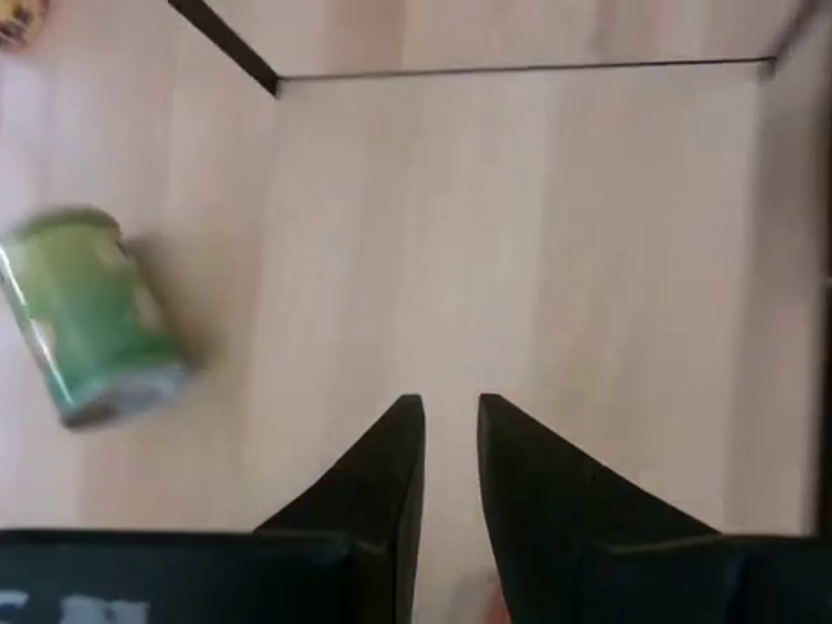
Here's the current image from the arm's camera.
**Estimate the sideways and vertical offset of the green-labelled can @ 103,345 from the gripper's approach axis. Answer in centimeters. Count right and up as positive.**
[-15.0, -4.8]

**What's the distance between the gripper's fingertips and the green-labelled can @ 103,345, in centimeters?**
21.6

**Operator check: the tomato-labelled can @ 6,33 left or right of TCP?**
left

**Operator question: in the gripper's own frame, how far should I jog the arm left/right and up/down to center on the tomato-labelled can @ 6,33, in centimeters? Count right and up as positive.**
[-26.1, 10.6]

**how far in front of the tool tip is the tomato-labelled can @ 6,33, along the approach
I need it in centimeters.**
30.0

